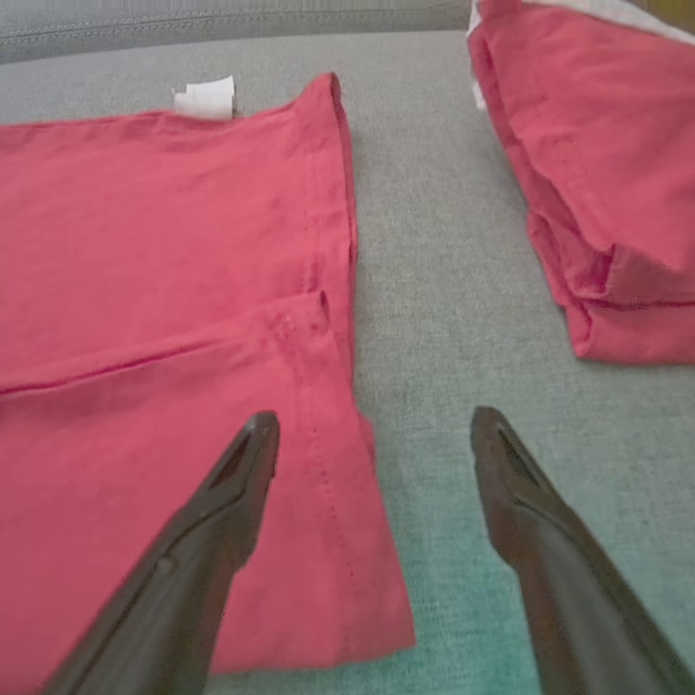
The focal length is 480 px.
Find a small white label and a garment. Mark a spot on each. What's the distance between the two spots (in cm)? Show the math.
Small white label: at (205, 99), depth ≈ 23.7 cm
Garment: at (40, 242), depth ≈ 17.9 cm
Offset across the image ≈ 9.9 cm
Depth offset = 23.7 - 17.9 = 5.8 cm
Straight-line distance = √(offset across the image² + depth offset²) = √(9.9² + 5.8²) = 11.5 cm
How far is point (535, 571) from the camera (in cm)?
7.3
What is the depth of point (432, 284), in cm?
17.4
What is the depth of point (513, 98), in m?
0.180
